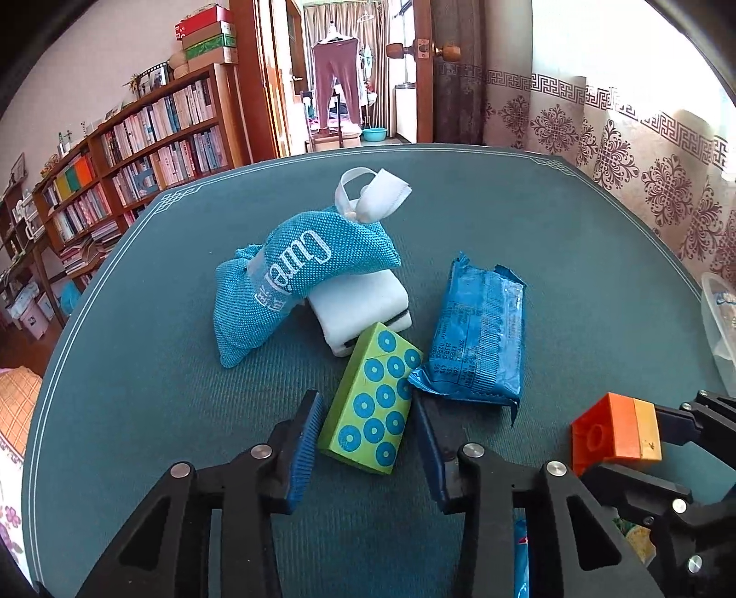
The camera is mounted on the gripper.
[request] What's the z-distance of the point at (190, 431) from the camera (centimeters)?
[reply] 12.0 cm
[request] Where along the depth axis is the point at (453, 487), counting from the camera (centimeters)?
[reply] 6.7 cm
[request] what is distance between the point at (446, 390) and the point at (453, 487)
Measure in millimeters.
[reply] 54 mm
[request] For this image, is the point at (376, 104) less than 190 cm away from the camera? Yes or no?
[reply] no
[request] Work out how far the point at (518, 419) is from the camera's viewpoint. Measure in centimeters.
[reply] 11.9 cm
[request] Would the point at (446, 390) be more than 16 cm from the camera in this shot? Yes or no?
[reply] no
